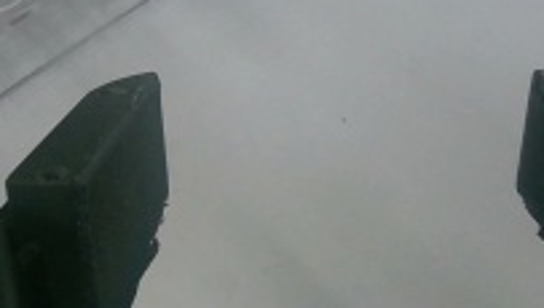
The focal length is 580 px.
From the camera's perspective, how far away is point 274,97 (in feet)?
0.72

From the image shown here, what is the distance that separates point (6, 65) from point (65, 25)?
0.093ft

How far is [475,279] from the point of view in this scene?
0.18m

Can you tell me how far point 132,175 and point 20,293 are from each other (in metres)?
0.03

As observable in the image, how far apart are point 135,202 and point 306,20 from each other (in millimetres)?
169

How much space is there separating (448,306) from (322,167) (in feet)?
0.20

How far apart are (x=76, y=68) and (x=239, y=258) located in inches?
4.28

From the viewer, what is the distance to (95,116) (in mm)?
87

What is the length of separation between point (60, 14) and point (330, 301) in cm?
15.7

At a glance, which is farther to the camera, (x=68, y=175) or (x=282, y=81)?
(x=282, y=81)

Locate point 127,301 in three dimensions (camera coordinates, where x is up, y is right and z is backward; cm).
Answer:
(-2.1, -2.0, -8.5)

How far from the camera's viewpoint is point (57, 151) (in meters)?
0.08

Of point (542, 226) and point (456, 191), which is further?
point (456, 191)

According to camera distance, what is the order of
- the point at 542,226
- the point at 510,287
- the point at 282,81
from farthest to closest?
1. the point at 282,81
2. the point at 510,287
3. the point at 542,226

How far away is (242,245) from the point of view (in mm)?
190

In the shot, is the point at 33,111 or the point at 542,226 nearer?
the point at 542,226

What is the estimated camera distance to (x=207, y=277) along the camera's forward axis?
18.5cm

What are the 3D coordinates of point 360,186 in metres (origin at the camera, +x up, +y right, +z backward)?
(-0.011, 0.030, -0.197)

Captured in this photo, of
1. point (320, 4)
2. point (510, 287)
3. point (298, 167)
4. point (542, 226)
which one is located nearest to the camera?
point (542, 226)

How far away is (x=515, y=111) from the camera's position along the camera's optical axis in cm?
20.7

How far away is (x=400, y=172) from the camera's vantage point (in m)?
0.20

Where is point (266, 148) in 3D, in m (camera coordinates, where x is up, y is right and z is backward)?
(0.002, -0.002, -0.208)

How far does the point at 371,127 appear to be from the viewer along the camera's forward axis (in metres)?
0.21
